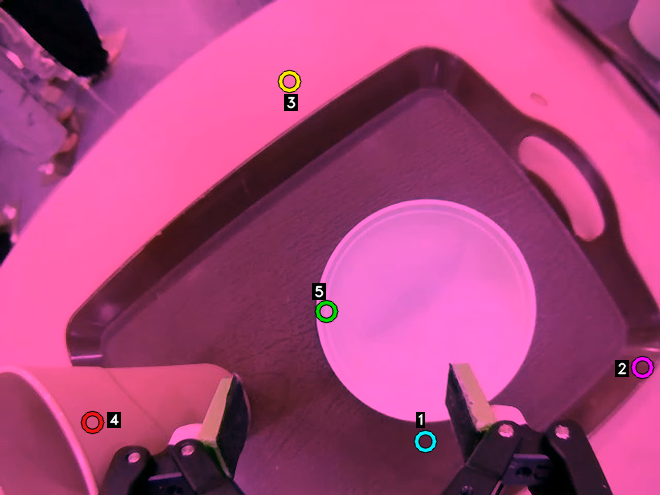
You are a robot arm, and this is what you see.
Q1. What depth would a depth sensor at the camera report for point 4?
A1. Roughly 9.9 cm.

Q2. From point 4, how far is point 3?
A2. Roughly 27.8 cm.

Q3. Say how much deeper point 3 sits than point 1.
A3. Roughly 7.0 cm.

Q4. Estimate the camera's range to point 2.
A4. Roughly 17.8 cm.

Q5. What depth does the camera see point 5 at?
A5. Roughly 18.8 cm.

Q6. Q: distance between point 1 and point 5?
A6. Roughly 11.7 cm.

